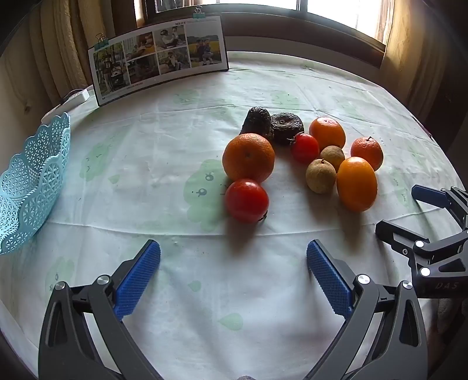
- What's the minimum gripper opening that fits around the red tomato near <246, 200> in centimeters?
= 2.9
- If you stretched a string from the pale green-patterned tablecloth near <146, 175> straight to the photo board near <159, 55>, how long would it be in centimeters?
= 29.0
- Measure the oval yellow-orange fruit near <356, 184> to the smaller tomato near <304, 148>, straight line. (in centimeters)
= 5.6
